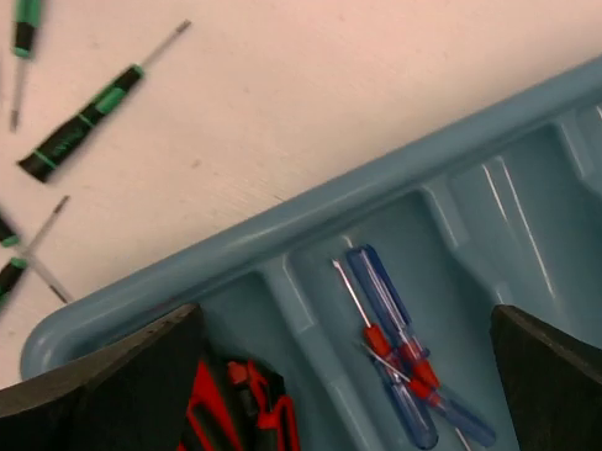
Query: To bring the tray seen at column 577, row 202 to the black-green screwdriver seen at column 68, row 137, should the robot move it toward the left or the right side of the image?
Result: left
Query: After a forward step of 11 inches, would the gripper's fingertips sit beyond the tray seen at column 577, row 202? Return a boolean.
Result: true
